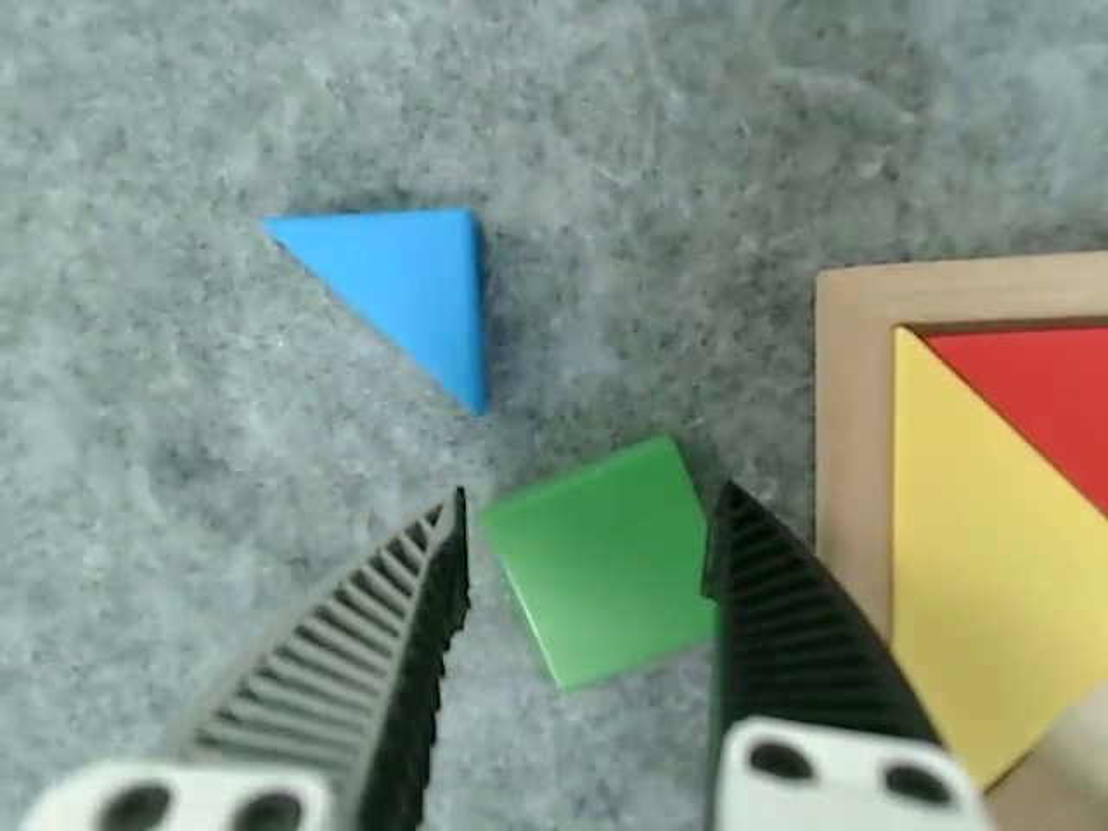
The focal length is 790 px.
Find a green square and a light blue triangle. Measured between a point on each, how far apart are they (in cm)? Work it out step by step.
Green square: at (598, 544), depth ≈ 12.3 cm
Light blue triangle: at (402, 269), depth ≈ 11.6 cm
Gap in the image plane ≈ 5.1 cm
Depth gap = 12.3 - 11.6 = 0.7 cm
Straight-line distance = sqrt(gap in the image plane^2 + depth gap^2) = sqrt(5.1^2 + 0.7^2) = 5.1 cm
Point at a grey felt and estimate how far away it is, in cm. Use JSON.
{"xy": [663, 163], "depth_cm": 11.7}
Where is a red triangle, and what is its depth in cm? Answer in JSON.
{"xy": [1044, 380], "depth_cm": 11.1}
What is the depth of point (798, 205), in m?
0.118
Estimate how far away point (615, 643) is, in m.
0.127
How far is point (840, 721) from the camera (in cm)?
7.9
